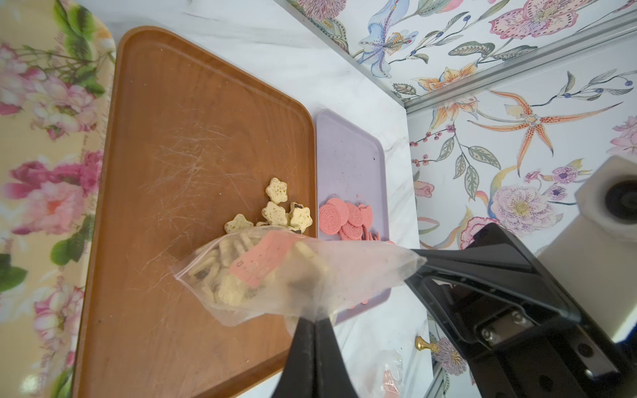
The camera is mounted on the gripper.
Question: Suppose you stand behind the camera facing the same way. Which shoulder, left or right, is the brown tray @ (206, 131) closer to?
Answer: Left.

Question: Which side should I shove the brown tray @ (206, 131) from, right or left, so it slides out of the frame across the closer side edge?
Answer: Right.

